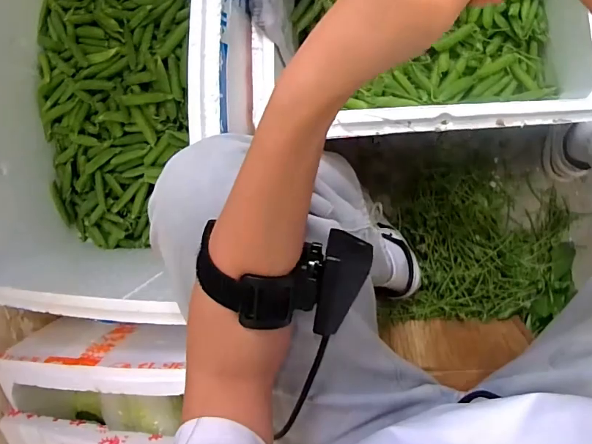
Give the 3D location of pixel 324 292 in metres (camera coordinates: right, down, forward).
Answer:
(0.017, 0.044, 0.285)

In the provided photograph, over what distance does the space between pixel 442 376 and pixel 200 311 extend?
1.226ft

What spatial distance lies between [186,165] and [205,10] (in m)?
0.177

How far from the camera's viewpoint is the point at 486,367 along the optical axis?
54.1cm

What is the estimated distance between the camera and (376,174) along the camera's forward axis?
2.302 ft

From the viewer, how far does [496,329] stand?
649 mm

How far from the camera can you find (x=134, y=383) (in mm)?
490

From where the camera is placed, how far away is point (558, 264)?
65.0 centimetres

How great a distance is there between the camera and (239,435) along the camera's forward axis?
24.7 centimetres

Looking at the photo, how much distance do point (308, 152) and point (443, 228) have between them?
0.479 metres

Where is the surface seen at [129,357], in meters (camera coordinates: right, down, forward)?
(-0.220, 0.172, 0.524)

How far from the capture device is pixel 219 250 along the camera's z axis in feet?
0.831

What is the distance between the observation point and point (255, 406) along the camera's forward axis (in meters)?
0.287

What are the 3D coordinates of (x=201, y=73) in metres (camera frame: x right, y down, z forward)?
(-0.096, -0.134, 0.409)

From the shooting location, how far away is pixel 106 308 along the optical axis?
0.452 metres
